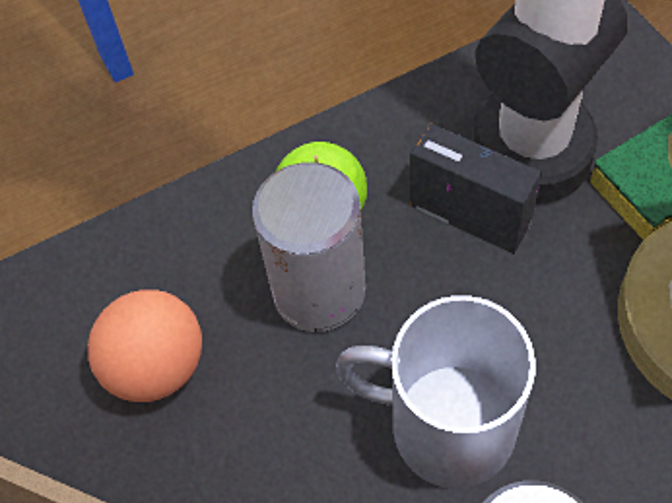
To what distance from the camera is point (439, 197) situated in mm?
693

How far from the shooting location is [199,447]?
65.2cm

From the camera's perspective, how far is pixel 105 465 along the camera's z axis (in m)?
0.651

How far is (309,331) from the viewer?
679 mm
